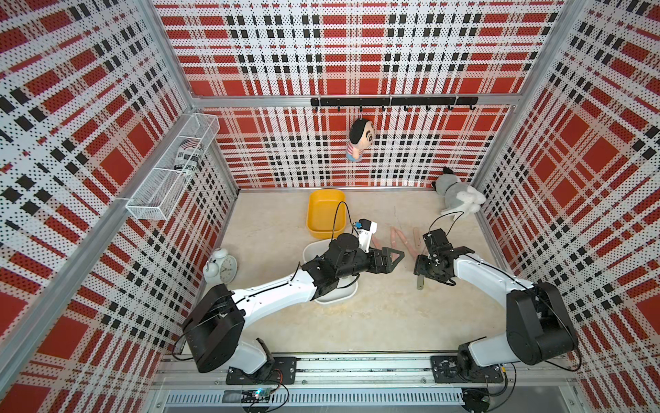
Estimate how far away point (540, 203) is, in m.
0.86
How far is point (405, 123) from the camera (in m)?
1.02
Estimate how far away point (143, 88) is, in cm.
71.9
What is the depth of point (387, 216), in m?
1.12
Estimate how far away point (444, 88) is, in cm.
90.4
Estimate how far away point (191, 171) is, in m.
0.74
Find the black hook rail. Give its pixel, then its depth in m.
(404, 101), 0.908 m
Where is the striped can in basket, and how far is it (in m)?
(189, 153), 0.762 m
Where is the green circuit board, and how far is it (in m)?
(261, 395), 0.707 m
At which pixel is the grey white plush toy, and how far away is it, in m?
(462, 199), 1.044 m
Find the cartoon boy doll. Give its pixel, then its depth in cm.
(362, 131), 92.0 cm
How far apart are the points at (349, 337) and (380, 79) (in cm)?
87.5
